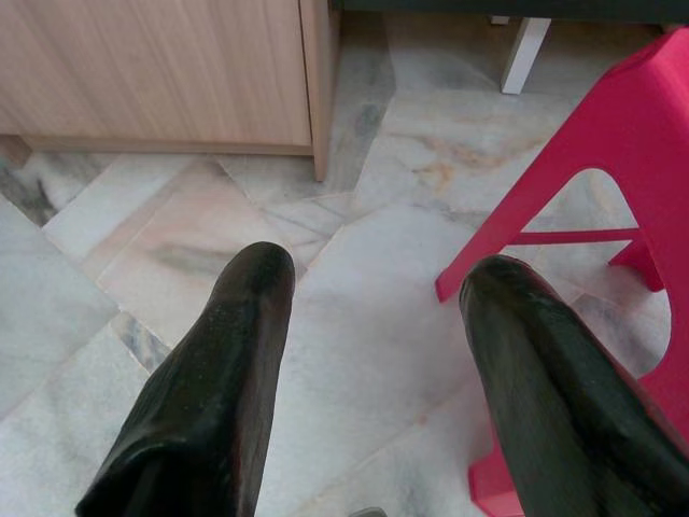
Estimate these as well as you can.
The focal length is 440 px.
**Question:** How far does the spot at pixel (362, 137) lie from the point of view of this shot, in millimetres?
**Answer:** The camera is 866 mm from the spot at pixel (362, 137).

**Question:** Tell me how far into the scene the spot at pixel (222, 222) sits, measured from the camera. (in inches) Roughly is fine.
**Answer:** About 30 in.

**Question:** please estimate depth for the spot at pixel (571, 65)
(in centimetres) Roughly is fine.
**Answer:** It's about 98 cm away.

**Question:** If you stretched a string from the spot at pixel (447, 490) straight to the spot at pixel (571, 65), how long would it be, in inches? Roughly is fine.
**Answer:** 36 in

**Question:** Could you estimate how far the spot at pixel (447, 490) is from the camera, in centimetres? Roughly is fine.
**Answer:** That's 56 cm.

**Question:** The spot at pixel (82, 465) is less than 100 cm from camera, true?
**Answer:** Yes.

